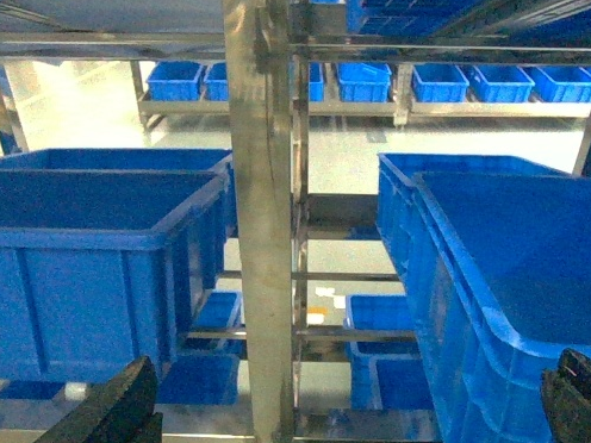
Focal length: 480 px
The spot at pixel (589, 161) is further than the spot at pixel (293, 412) by how much (mm)? Roughly is fine.
Answer: 601mm
please estimate depth for the spot at pixel (23, 287)
I need it in mm. Roughly is fine.
Answer: 470mm
Give me the depth of the spot at pixel (191, 428). I need it in mm. Roughly is fine.
Answer: 460mm
